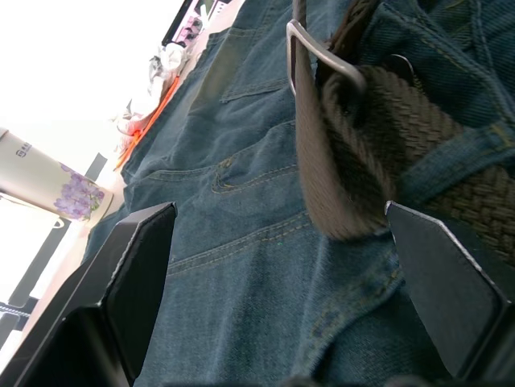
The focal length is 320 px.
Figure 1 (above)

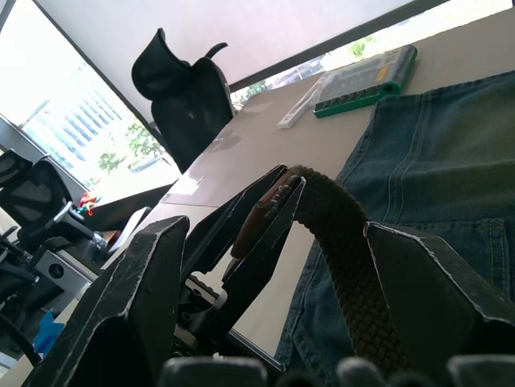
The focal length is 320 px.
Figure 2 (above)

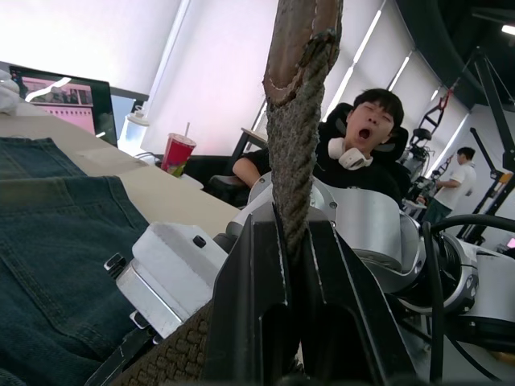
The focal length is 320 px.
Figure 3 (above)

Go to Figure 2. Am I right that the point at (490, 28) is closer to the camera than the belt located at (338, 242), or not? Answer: nope
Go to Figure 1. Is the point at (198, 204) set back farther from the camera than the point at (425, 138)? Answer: yep
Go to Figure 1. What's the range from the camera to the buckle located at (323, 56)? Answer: Judging by eye, the buckle located at (323, 56) is 11.6 centimeters from the camera.
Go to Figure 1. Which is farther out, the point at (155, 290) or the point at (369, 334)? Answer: Of the point at (155, 290) and the point at (369, 334), the one farther from the camera is the point at (369, 334).
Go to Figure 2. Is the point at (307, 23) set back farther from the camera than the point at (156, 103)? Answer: nope
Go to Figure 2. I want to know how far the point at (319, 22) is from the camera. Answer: Along the camera's viewing axis, the point at (319, 22) is 77.9 centimeters out.
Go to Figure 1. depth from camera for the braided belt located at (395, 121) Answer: The scene depth at the braided belt located at (395, 121) is 11.4 centimeters.
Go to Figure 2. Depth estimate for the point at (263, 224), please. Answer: The z-distance from the camera to the point at (263, 224) is 12.0 centimeters.
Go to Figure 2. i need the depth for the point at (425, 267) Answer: The point at (425, 267) lies at roughly 7.4 centimeters from the camera.
